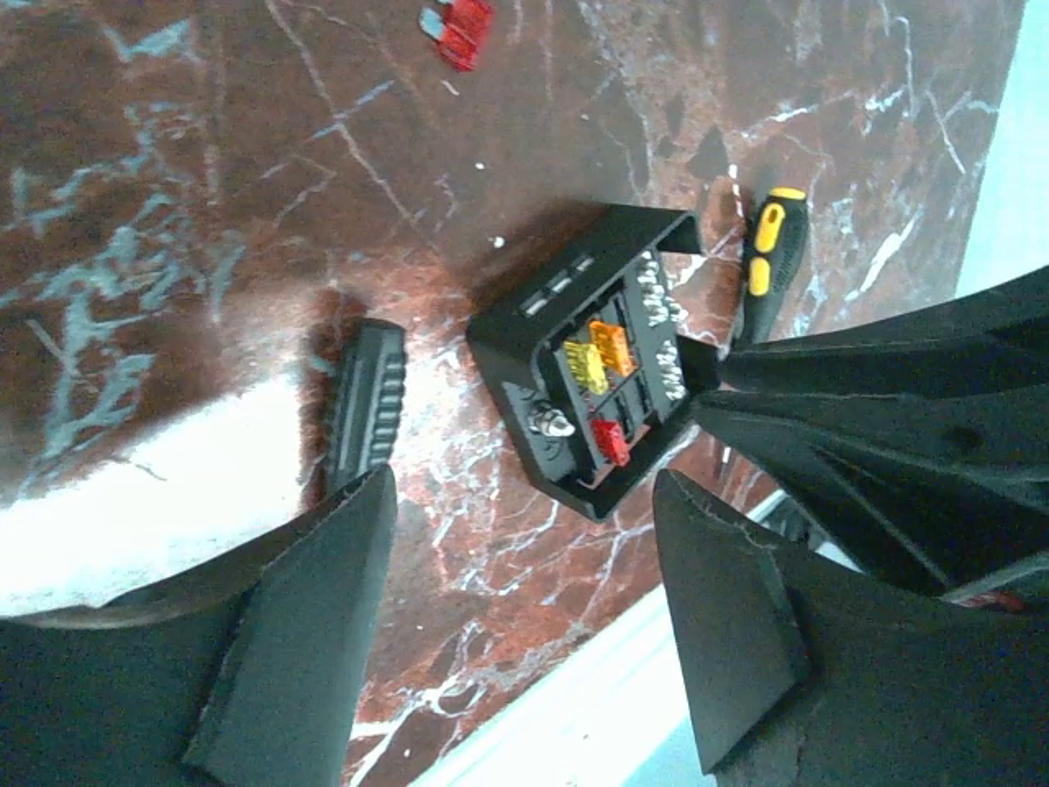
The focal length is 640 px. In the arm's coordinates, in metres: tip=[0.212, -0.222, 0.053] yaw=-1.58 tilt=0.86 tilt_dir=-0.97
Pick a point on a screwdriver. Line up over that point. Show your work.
Screwdriver: pixel (774, 246)
Where the gripper would land: (399, 414)
Error right in the image ≈ 0.207 m
Error up in the image ≈ 0.017 m
Image right, in the arm's axes = (cos(yaw), sin(yaw)) = (cos(-1.58), sin(-1.58)) = (-0.009, -1.000)
Image up, in the arm's axes = (-sin(yaw), cos(yaw)) = (1.000, -0.009)
Move = error right × image right + error up × image up = 0.207 × (-0.009, -1.000) + 0.017 × (1.000, -0.009) = (0.015, -0.207) m
Goal = tip + move = (0.212, -0.222) + (0.015, -0.207) = (0.227, -0.429) m
Length of the move = √(0.015² + (-0.207)²) = 0.208 m
Lined up to begin with (within 0.02 m)? 0.208 ≥ 0.02, so no
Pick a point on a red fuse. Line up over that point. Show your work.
Red fuse: pixel (461, 28)
Where the gripper would land: (399, 414)
Error right in the image ≈ 0.041 m
Error up in the image ≈ 0.097 m
Image right, in the arm's axes = (cos(yaw), sin(yaw)) = (cos(-1.58), sin(-1.58)) = (-0.009, -1.000)
Image up, in the arm's axes = (-sin(yaw), cos(yaw)) = (1.000, -0.009)
Move = error right × image right + error up × image up = 0.041 × (-0.009, -1.000) + 0.097 × (1.000, -0.009) = (0.097, -0.042) m
Goal = tip + move = (0.212, -0.222) + (0.097, -0.042) = (0.309, -0.264) m
Length of the move = √(0.097² + (-0.042)²) = 0.106 m
Lined up to begin with (within 0.02 m)? 0.106 ≥ 0.02, so no
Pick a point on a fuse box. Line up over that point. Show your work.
Fuse box: pixel (577, 353)
Where the gripper would land: (399, 414)
Error right in the image ≈ 0.062 m
Error up in the image ≈ 0.005 m
Image right, in the arm's axes = (cos(yaw), sin(yaw)) = (cos(-1.58), sin(-1.58)) = (-0.009, -1.000)
Image up, in the arm's axes = (-sin(yaw), cos(yaw)) = (1.000, -0.009)
Move = error right × image right + error up × image up = 0.062 × (-0.009, -1.000) + 0.005 × (1.000, -0.009) = (0.004, -0.062) m
Goal = tip + move = (0.212, -0.222) + (0.004, -0.062) = (0.216, -0.284) m
Length of the move = √(0.004² + (-0.062)²) = 0.062 m
Lined up to begin with (within 0.02 m)? 0.062 ≥ 0.02, so no
